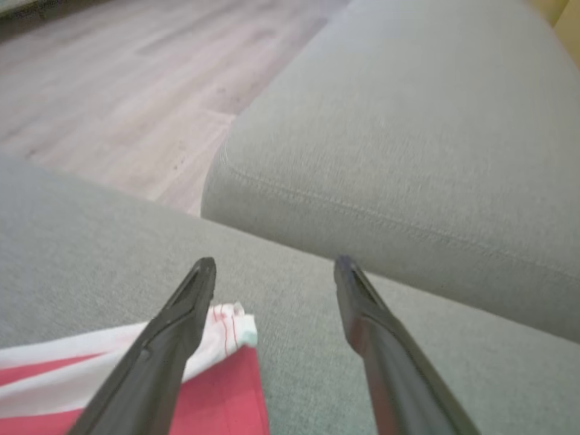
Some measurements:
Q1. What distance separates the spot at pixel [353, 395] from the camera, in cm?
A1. Around 16 cm.

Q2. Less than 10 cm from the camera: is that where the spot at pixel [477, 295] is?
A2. Nope

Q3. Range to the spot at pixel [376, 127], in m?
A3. About 0.38 m from the camera.

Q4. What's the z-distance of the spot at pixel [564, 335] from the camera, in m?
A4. Around 0.30 m.

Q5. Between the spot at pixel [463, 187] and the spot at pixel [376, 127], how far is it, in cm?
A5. Around 12 cm.

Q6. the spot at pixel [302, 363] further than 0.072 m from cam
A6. Yep

